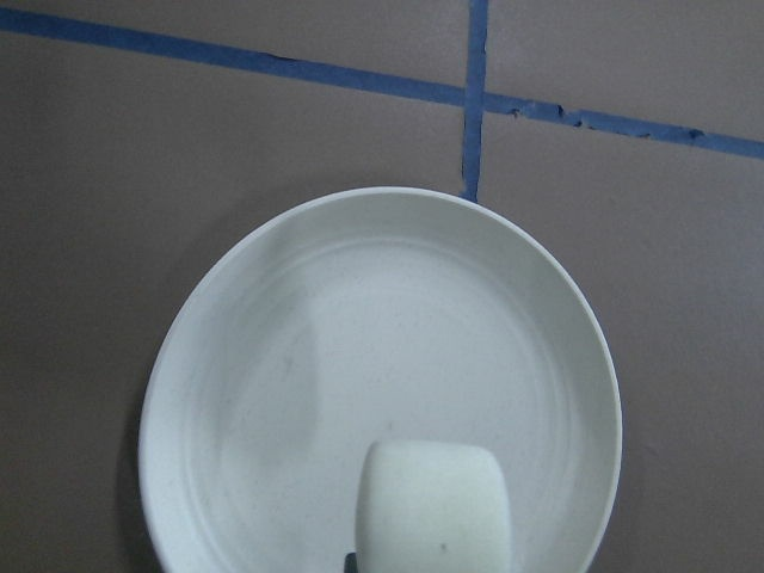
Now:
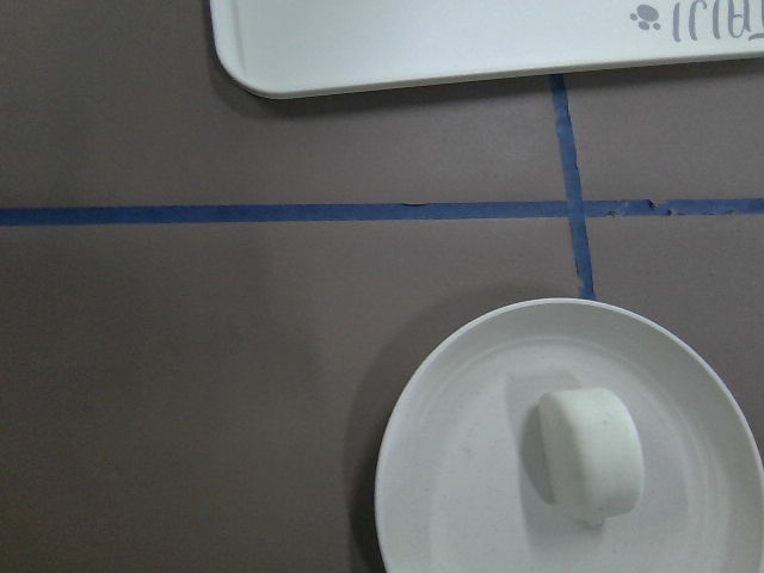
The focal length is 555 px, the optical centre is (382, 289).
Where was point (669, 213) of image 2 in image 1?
[578, 124]
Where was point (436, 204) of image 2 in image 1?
[305, 62]
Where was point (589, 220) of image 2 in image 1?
[486, 115]
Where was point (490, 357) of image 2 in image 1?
[335, 253]
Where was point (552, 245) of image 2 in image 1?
[438, 137]
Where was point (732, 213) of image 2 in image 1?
[649, 138]
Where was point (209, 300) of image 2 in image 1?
out of view
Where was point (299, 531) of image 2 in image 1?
[66, 428]
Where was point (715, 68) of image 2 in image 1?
out of view
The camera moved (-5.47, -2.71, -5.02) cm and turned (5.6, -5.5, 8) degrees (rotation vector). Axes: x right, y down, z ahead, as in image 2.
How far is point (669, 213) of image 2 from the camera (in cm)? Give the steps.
In image 1: (578, 124)
Lens distortion: small
Without the rotation = (578, 124) rotated by (-5.6, 5.5, -8) degrees = (612, 147)
Disparity in y = 147 - 213 = -66 px
Pixels from centre = 147 - 289 = -142 px
Depth = (focal length · move down - pixels from centre · move ahead) / disparity = (555 · (-2.71) - (-142) · (-5.02)) / (-66) = (-1504.05 - 712.84) / (-66) = -2216.89 / (-66) = 33.6 cm
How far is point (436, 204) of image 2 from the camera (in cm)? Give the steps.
In image 1: (305, 62)
Lens distortion: small
Without the rotation = (305, 62) rotated by (-5.6, 5.5, -8) degrees = (335, 134)
Disparity in x = 335 - 436 = -101 px
Pixels from centre = 335 - 382 = -47 px
Depth = (focal length · move right - pixels from centre · move ahead) / disparity = (555 · (-5.47) - (-47) · (-5.02)) / (-101) = (-3035.85 - 235.94) / (-101) = -3271.79 / (-101) = 32.4 cm
